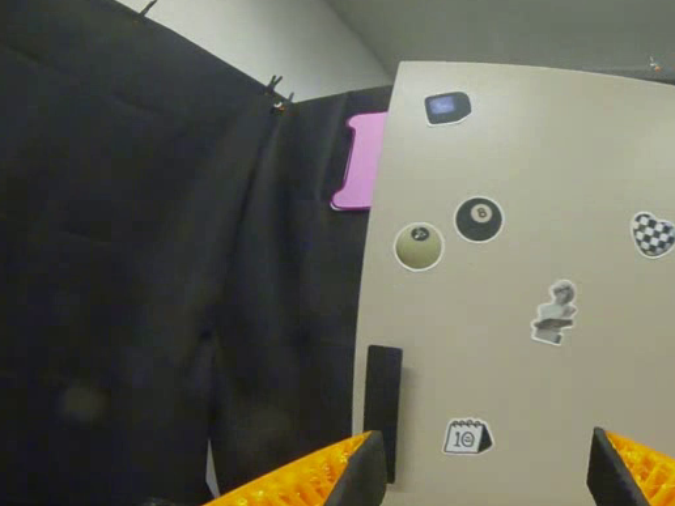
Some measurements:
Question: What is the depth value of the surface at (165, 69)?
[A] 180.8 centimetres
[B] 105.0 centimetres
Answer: B

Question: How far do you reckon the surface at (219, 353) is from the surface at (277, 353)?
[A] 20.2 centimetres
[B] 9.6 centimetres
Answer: A

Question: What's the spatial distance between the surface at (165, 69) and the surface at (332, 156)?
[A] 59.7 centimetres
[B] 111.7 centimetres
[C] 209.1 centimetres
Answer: A

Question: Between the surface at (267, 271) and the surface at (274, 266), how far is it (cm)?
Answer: 2.3 centimetres.

